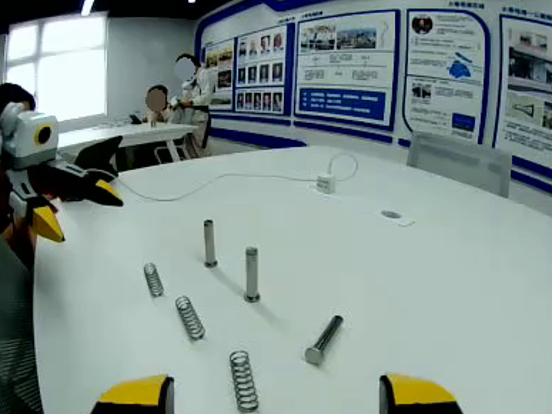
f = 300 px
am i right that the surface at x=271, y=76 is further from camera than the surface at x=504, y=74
Yes.
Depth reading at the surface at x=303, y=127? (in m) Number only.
3.03
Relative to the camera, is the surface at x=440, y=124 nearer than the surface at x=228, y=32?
Yes.
